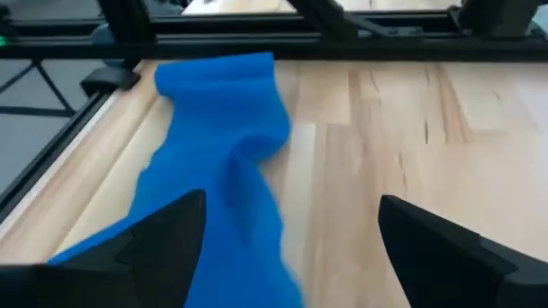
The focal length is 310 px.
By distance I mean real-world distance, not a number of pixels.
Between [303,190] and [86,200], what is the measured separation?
0.148 m

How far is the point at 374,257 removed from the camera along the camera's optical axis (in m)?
0.166

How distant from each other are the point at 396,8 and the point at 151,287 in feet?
1.329

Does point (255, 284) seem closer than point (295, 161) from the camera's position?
Yes

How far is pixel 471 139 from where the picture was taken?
21.9cm

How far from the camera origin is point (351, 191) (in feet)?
0.643

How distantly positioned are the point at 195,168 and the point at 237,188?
0.102 feet

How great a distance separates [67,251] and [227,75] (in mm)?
163

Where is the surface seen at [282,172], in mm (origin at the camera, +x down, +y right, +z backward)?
(13, 5, -211)

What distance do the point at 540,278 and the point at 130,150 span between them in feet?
0.799

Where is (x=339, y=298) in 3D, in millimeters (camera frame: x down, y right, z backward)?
(72, 33, -153)

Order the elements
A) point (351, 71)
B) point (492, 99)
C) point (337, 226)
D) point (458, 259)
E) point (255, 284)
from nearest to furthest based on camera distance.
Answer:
point (458, 259) < point (255, 284) < point (337, 226) < point (492, 99) < point (351, 71)

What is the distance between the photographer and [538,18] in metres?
0.274

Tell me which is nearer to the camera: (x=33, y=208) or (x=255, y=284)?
(x=255, y=284)

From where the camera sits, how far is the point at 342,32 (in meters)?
0.291

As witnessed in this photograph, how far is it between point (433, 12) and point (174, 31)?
0.281 metres

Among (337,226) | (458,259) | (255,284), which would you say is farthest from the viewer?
(337,226)

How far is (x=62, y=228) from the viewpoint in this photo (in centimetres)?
19.1

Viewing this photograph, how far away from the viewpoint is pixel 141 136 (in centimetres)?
24.7

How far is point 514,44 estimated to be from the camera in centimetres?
27.1

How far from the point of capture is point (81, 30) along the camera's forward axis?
366mm

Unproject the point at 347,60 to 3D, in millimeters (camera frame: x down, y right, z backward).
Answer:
(-93, 72, -303)

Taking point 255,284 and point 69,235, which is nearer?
point 255,284
